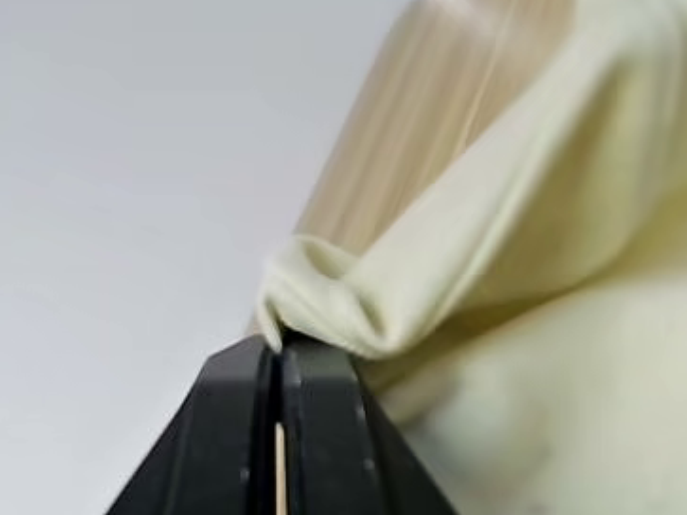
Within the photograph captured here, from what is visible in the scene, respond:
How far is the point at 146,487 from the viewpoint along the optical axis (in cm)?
6.0

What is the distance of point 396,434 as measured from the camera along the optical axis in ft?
0.230

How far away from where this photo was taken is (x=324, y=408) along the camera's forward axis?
0.232ft

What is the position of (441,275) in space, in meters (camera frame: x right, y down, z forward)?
(0.015, 0.003, 0.093)

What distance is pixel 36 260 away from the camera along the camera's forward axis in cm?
52.0

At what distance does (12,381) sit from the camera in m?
0.479

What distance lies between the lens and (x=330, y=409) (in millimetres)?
70

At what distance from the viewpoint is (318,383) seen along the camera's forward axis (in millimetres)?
75

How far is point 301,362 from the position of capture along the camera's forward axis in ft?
0.259

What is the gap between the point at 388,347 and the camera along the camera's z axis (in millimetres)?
89
